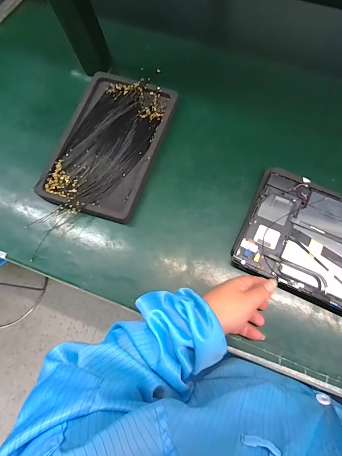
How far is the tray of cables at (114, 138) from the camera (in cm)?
47.1
